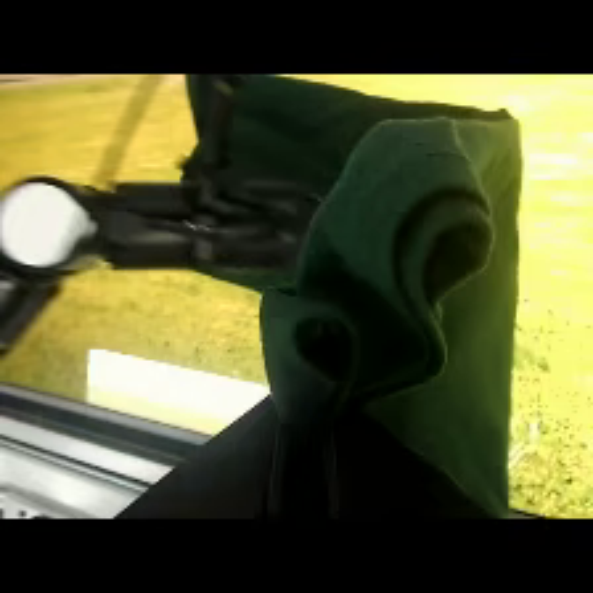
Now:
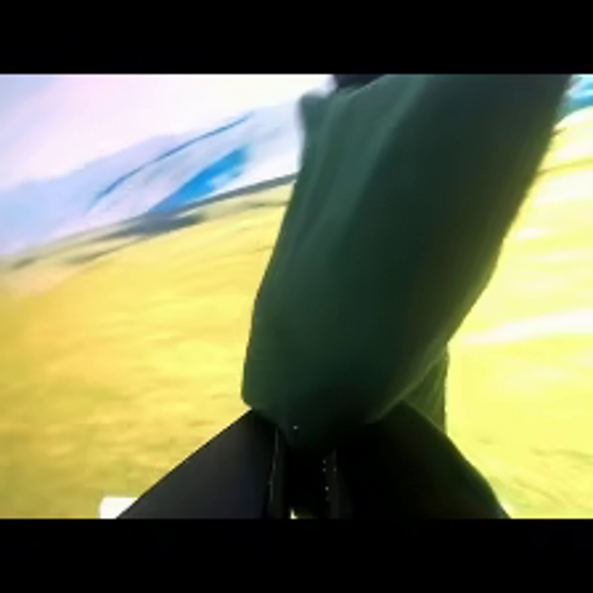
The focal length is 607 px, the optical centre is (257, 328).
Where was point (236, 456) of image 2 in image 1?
on the gripper
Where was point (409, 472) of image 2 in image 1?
on the gripper
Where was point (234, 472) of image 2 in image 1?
on the gripper
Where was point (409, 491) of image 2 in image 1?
on the gripper
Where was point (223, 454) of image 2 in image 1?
on the gripper
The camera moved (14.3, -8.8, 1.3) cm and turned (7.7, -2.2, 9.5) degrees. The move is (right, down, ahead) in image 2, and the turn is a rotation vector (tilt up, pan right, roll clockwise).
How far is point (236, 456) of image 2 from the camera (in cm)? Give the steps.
In image 1: it moves with the camera, so can't triangulate
Estimated depth ≈ 12.6 cm
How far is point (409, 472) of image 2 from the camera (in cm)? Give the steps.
In image 1: it moves with the camera, so can't triangulate
Estimated depth ≈ 12.0 cm
